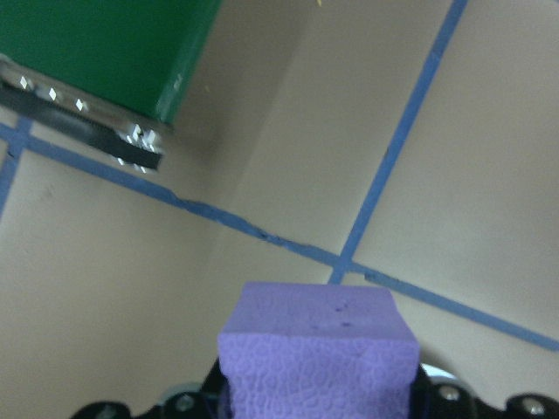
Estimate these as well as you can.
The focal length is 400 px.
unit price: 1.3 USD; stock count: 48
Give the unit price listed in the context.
1.3 USD

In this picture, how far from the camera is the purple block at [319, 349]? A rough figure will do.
From the viewpoint of this photo, the purple block at [319, 349] is 12 centimeters away.

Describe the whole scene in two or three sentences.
A purple block is close to the camera at the bottom, with dark gripper parts on either side of it. Below is a beige surface marked with crossing blue lines. A green object with a metallic and black edge sits in the upper left corner.

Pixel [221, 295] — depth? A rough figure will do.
The estimated depth of pixel [221, 295] from the camera is 29 centimeters.

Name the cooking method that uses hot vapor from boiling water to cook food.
Steaming

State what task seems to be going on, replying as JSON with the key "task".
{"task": "picking up or moving a block with a gripper"}

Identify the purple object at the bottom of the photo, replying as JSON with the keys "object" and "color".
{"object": "block", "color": "purple"}

